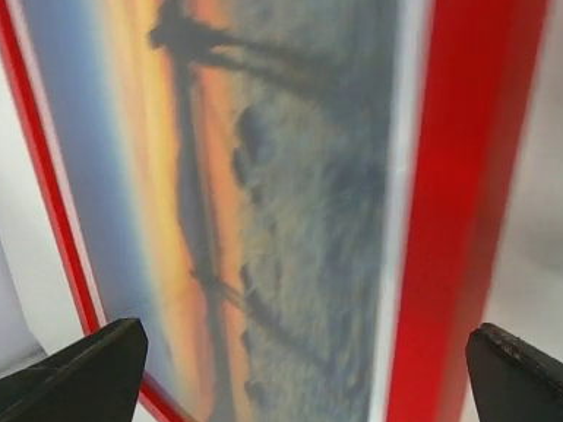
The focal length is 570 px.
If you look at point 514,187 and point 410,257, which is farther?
point 410,257

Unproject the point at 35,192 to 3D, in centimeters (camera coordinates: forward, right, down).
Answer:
(49.6, -21.0, -1.6)

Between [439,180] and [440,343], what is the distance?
0.05m

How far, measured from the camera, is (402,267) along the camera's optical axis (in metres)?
0.18

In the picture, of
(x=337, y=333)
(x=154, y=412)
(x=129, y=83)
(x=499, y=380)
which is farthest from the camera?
(x=154, y=412)

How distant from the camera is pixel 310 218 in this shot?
0.693 ft

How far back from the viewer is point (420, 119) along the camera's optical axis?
0.510 ft

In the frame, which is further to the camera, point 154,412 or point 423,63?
point 154,412

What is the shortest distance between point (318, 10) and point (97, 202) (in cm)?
24.2

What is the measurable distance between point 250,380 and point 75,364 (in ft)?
0.66

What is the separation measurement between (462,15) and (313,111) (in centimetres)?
6.5

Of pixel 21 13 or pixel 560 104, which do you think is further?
pixel 21 13

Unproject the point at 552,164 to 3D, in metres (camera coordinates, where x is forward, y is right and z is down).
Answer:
(0.137, 0.065, -0.011)

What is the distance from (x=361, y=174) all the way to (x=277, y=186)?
45 millimetres

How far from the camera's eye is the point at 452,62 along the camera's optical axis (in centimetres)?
14.1

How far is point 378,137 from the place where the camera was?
0.565ft

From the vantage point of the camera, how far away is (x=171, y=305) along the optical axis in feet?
1.12

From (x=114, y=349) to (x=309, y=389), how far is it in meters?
0.15

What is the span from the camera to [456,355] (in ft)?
0.58

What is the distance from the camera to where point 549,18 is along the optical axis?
0.13 metres

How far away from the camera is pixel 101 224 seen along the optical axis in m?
0.38

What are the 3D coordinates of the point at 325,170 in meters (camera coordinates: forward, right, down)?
(0.197, 0.015, -0.014)

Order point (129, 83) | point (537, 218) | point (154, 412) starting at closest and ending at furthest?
point (537, 218)
point (129, 83)
point (154, 412)
